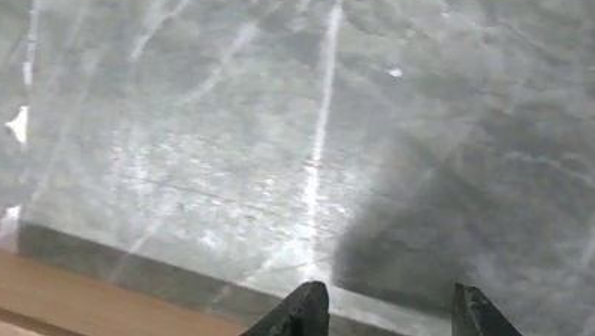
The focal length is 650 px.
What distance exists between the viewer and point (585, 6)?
11.8 cm

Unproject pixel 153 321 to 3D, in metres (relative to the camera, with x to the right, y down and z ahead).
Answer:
(-0.036, 0.039, 0.170)

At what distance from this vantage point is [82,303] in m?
0.17

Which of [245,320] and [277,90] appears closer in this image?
[277,90]

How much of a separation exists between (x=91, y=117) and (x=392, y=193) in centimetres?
7.6

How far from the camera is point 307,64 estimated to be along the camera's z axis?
14.4cm

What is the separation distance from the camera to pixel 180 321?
0.561ft

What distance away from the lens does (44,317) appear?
16.8 centimetres

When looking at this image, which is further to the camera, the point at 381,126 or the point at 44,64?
the point at 44,64

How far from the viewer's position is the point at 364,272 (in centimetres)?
15.5

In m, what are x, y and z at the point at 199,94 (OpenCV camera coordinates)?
(-0.021, -0.016, 0.156)

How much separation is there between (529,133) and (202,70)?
7.4cm

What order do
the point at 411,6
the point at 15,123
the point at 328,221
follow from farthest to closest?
the point at 15,123
the point at 328,221
the point at 411,6

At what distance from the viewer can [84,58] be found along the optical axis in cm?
16.5

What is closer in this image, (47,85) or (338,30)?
(338,30)

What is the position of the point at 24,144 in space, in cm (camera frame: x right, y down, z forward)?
(-6.8, -0.6, 18.0)

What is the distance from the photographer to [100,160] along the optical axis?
0.17m

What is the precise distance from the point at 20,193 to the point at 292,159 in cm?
7.9

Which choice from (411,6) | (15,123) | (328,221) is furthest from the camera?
(15,123)

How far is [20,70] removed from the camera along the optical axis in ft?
0.57

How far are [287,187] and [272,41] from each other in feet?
0.11

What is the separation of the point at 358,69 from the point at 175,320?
0.266ft
